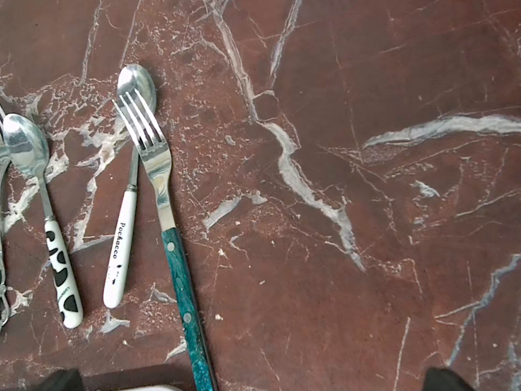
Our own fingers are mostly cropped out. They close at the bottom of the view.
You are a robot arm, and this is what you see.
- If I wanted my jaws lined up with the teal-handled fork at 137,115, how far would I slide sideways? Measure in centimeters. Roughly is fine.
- I'd say 9 cm to the left.
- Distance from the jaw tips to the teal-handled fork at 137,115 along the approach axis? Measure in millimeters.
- 215 mm.
